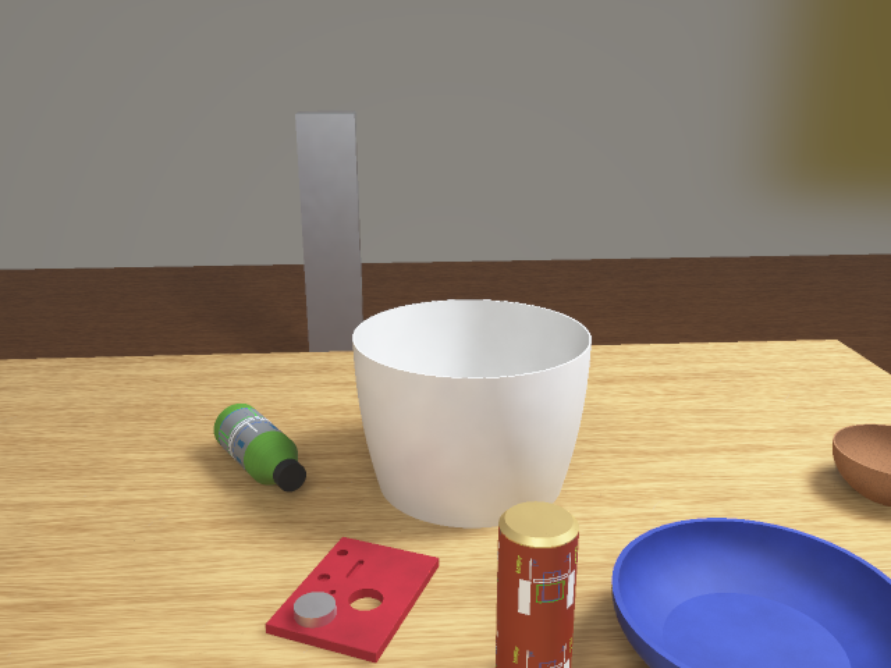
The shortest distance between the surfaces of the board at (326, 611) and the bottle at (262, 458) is 9 cm.
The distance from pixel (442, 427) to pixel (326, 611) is 18 cm.
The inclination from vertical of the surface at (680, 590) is 61 degrees.
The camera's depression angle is 19 degrees.
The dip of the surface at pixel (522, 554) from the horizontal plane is 90 degrees.
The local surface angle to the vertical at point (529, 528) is 90 degrees.
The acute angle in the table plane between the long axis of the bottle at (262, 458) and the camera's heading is 35 degrees.
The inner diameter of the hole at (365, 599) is 3 cm.
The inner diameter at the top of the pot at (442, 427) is 23 cm.
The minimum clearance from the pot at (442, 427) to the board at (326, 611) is 6 cm.
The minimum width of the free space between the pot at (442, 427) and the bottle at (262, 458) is 7 cm.
